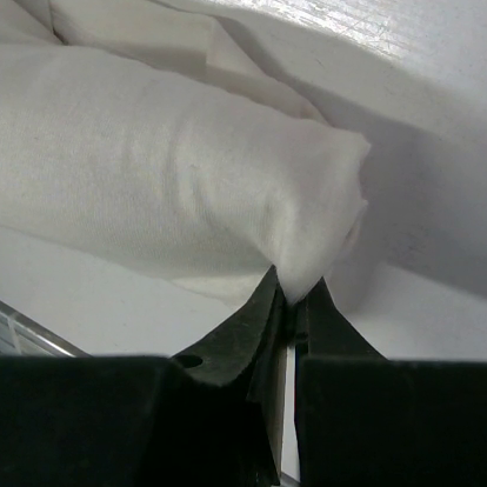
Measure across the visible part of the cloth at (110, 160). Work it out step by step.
Actual size ≈ 6.4 cm
Opposite edges: (75, 248), (149, 66)
Size in pixels = √((149 - 75)² + (248 - 66)²) = 196 px
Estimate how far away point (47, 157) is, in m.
0.135
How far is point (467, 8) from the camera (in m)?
0.110
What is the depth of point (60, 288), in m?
0.279
